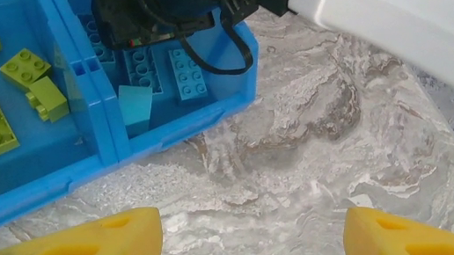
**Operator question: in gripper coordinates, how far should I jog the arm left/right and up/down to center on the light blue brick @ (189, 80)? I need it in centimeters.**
7.1 left / 8.1 down

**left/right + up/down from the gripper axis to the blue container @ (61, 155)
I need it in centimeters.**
18.2 left / 12.0 down

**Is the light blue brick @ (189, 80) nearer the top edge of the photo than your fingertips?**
yes

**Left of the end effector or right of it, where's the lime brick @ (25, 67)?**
left

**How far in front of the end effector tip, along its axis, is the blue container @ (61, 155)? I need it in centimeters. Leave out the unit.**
20.1

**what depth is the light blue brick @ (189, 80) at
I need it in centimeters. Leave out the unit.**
39.2

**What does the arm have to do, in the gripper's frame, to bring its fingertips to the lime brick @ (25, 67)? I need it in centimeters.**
22.0 left / 4.6 down / 24.0 forward

